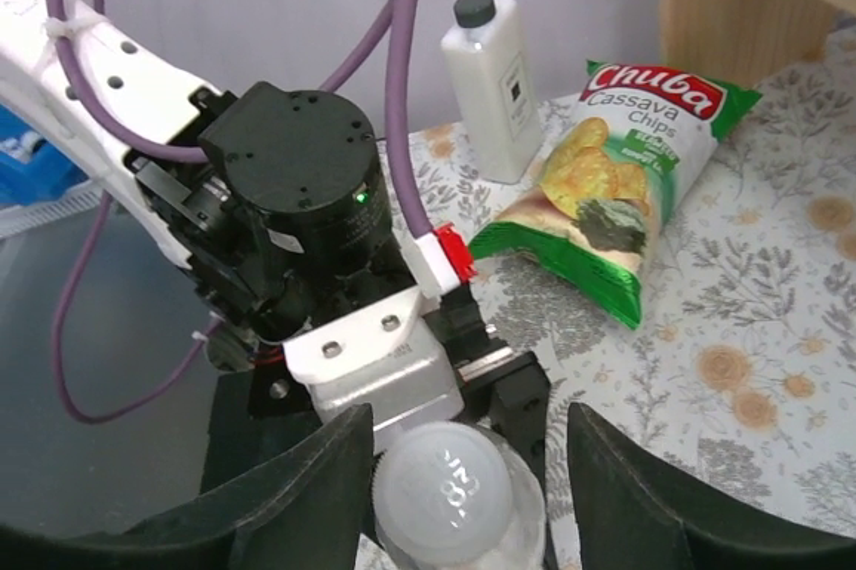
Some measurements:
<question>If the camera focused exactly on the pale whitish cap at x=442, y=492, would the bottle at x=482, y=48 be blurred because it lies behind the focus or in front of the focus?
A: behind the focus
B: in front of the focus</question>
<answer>A: behind the focus</answer>
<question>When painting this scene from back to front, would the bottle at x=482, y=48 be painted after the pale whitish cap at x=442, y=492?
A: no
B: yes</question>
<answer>A: no</answer>
